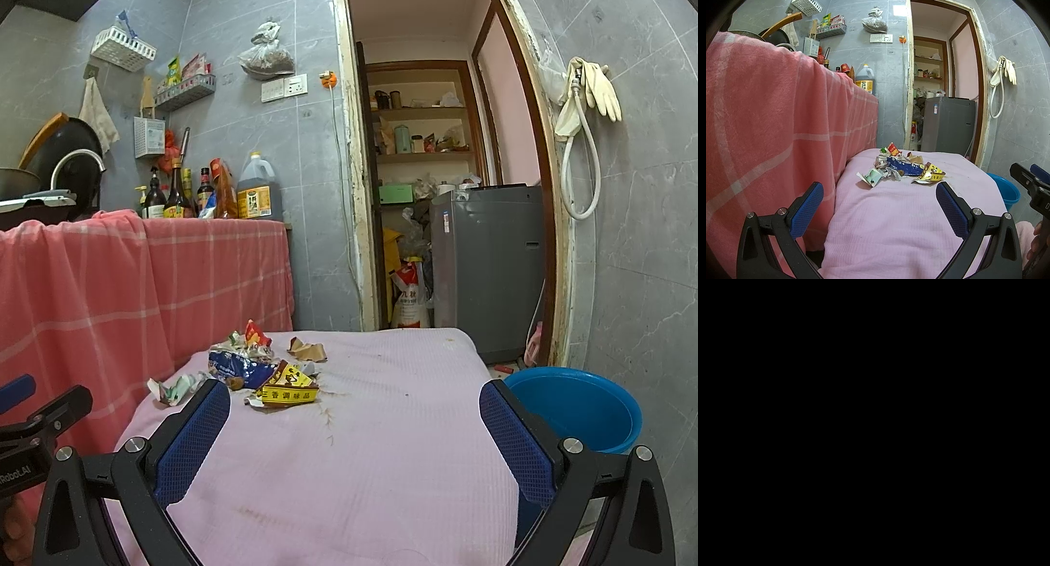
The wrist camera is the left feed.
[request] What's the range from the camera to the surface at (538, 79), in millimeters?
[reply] 715 millimeters
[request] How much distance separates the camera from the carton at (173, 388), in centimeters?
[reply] 31.0 centimeters
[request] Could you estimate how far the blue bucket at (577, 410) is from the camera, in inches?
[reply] 15.9 inches
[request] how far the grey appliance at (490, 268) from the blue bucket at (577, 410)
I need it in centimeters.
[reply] 88.6 centimeters
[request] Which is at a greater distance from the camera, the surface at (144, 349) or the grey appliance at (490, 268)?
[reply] The grey appliance at (490, 268)
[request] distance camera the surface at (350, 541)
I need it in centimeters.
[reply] 13.3 centimeters
